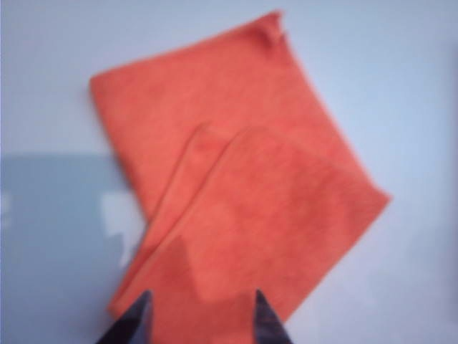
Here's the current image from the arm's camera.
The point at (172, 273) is 1.7 cm above the table.
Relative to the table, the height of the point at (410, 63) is 0.0 cm.
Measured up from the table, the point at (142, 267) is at 1.6 cm.
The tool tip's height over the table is 12.1 cm.
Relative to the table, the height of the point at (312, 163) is 2.1 cm.
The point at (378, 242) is 0.0 cm above the table.
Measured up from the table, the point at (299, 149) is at 2.1 cm.
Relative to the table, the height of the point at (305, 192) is 1.9 cm.
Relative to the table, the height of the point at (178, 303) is 1.9 cm.
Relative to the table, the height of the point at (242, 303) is 1.6 cm.
